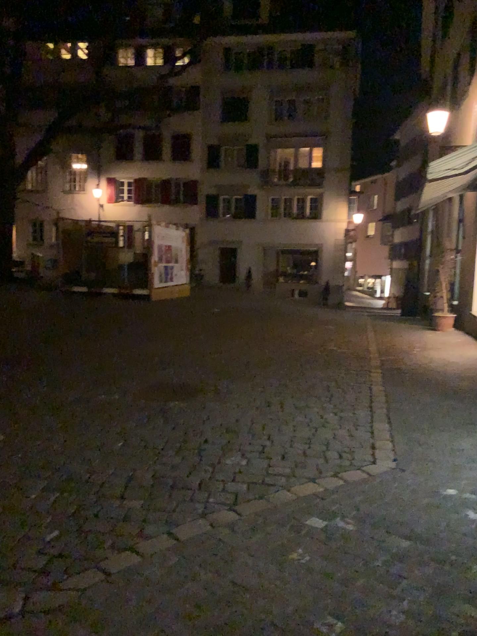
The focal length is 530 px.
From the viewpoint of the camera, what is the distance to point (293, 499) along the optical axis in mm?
3117

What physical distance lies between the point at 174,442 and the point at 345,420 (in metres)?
1.51

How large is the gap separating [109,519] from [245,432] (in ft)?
5.20

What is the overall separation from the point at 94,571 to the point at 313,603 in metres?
0.99

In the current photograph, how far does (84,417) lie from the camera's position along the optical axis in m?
4.49

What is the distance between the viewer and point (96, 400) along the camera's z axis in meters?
4.98

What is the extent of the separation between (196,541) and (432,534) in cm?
121

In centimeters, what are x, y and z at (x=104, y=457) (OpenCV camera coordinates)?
(-94, 103, 371)

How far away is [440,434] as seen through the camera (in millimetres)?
4160

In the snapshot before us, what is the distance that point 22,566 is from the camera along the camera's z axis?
2.44 m

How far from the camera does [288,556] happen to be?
2533 millimetres

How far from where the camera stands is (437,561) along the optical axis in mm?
2482

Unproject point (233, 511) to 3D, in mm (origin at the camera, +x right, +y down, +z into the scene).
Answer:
(-22, 1126, 2959)

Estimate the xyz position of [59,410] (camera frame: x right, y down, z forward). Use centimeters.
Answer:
(-157, 87, 466)

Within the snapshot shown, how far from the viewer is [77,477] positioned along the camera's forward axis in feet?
11.1

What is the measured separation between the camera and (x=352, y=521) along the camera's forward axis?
9.36 ft
